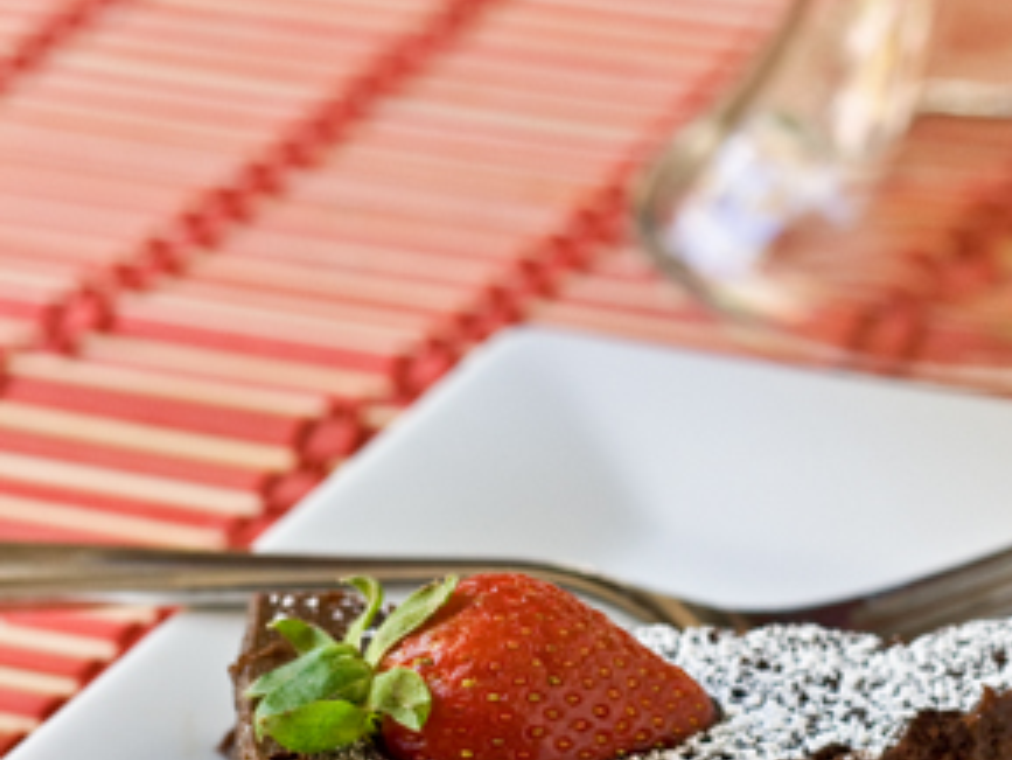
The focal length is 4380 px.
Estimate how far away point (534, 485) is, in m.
0.547
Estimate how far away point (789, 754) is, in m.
0.458
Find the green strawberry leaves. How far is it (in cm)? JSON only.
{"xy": [344, 674], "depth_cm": 44.9}
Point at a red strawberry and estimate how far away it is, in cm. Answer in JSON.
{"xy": [537, 688], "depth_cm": 44.5}
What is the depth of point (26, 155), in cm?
67.7
